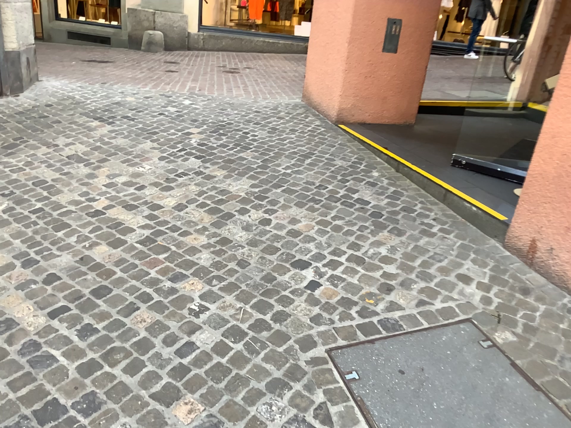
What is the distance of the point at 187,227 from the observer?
2814mm

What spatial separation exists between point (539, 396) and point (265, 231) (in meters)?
1.59

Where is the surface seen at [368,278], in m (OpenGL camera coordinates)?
(0.45, -0.33, -2.42)

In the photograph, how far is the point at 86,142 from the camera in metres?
3.98

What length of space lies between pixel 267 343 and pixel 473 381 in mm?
819

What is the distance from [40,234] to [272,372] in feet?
5.41

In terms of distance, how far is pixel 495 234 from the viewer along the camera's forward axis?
2.89 metres

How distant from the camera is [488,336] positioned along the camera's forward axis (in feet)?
6.79

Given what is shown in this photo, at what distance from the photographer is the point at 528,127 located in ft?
14.4

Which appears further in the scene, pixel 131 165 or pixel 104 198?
pixel 131 165

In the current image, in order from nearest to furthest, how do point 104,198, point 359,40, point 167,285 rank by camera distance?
1. point 167,285
2. point 104,198
3. point 359,40

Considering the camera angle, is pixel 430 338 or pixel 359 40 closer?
pixel 430 338

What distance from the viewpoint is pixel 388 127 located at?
4816 mm

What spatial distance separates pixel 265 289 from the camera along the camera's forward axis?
2303 mm

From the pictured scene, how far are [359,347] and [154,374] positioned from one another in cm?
83

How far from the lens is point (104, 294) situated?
222cm

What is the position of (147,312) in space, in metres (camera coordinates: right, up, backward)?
(-0.60, -0.44, -2.12)

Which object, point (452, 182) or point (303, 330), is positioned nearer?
point (303, 330)

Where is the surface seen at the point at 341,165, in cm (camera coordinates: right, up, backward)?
(48, 39, -377)

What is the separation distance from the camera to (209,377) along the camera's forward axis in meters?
1.80

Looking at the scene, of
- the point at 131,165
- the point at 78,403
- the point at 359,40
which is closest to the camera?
the point at 78,403

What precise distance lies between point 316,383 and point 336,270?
2.60 feet

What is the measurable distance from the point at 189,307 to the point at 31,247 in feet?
3.41
